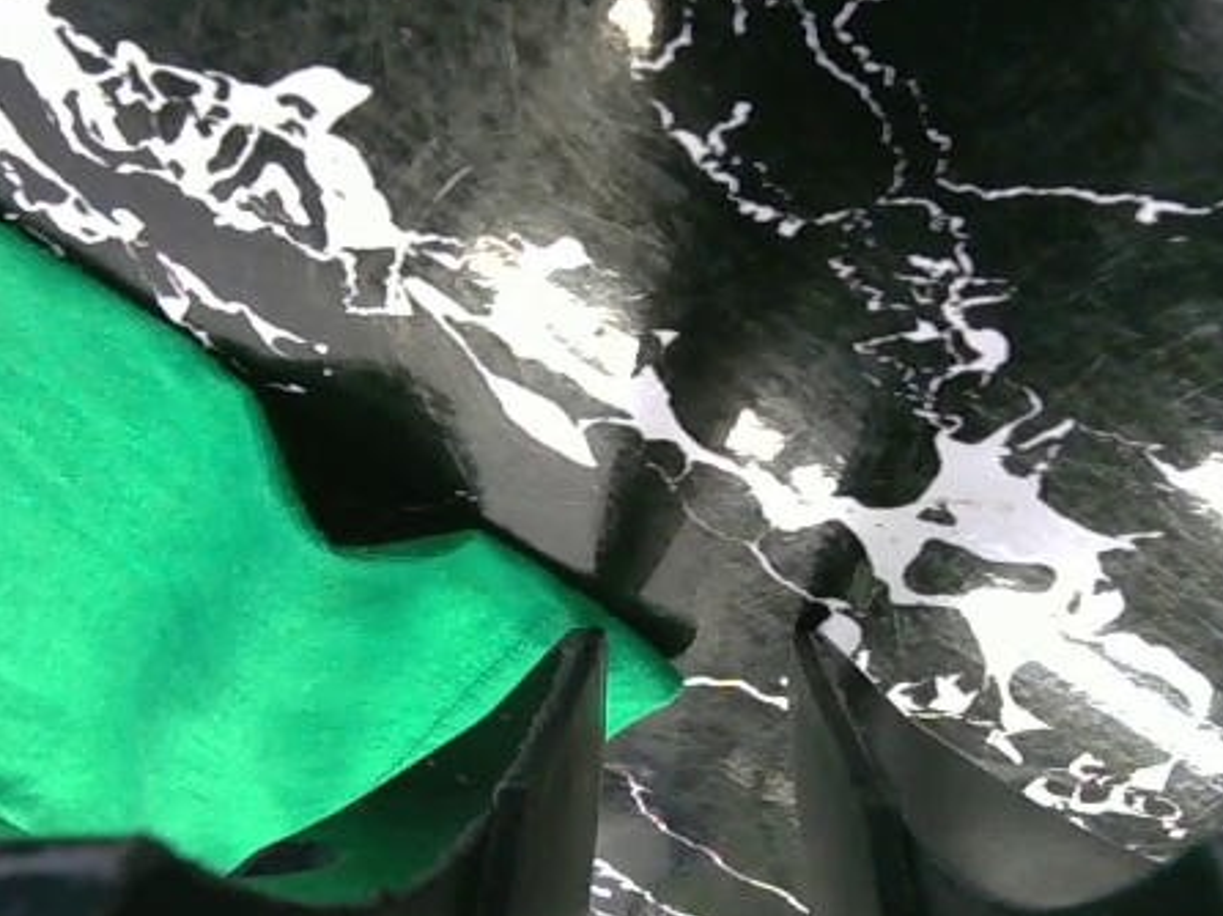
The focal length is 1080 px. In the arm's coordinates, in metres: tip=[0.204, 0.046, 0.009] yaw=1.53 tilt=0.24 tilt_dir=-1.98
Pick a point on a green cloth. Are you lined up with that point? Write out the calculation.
Green cloth: pixel (97, 629)
Spot straight below the gripper: (701, 636)
Error right in the image ≈ -0.102 m
Error up in the image ≈ -0.017 m
Image right, in the arm's axes = (cos(yaw), sin(yaw)) = (cos(1.53), sin(1.53)) = (0.041, 0.999)
Image up, in the arm's axes = (-sin(yaw), cos(yaw)) = (-0.999, 0.041)
Move = error right × image right + error up × image up = -0.102 × (0.041, 0.999) + (-0.017) × (-0.999, 0.041) = (0.013, -0.103) m
Target = tip + move = (0.204, 0.046) + (0.013, -0.103) = (0.217, -0.057) m
Distance to move = √(0.013² + (-0.103)²) = 0.104 m
Lined up (within 0.02 m)? 0.104 ≥ 0.02, so no
